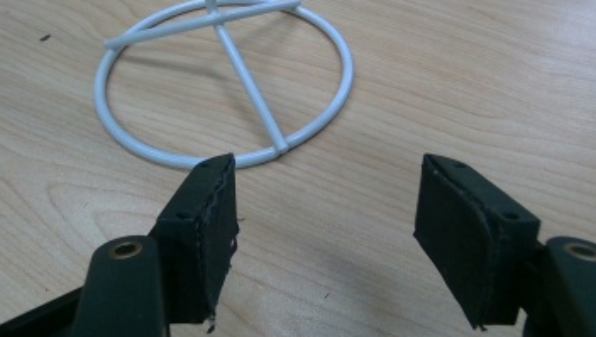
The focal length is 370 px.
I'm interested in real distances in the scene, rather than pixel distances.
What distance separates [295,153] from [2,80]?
165 millimetres

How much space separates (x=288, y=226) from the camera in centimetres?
14.5

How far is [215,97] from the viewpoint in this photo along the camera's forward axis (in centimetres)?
18.7

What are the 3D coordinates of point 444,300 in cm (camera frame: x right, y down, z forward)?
(5.1, 4.6, 13.0)

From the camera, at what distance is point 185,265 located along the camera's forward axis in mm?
69

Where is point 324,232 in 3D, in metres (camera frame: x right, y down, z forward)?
(0.010, 0.025, 0.144)

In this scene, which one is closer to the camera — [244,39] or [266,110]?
[266,110]

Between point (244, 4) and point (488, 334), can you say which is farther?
point (244, 4)

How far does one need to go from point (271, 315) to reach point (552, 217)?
0.12 m

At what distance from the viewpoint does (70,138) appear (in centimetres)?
17.1

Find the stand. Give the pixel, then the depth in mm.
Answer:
(246,78), 168 mm

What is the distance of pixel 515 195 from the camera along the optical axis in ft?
0.51

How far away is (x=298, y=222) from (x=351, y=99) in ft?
0.24

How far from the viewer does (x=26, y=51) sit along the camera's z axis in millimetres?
208

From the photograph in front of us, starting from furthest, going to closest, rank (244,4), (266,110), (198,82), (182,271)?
1. (244,4)
2. (198,82)
3. (266,110)
4. (182,271)

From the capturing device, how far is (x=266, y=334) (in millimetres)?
123

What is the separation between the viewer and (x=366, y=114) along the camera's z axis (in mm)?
180

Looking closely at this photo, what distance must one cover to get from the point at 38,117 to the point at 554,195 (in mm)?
239
